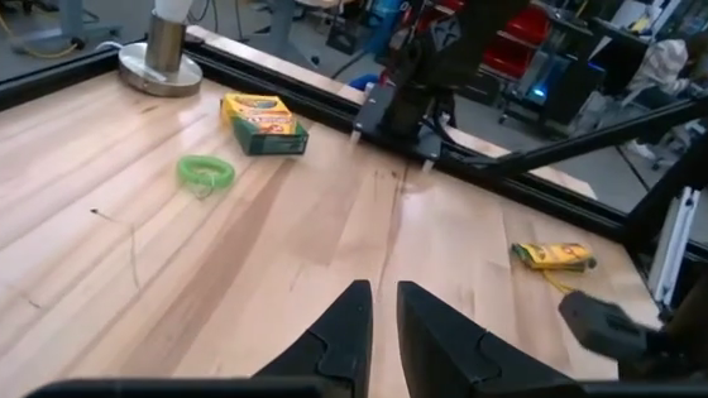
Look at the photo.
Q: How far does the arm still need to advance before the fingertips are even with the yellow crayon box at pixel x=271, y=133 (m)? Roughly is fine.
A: approx. 0.37m
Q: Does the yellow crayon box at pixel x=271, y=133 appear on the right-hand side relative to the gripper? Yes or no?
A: no
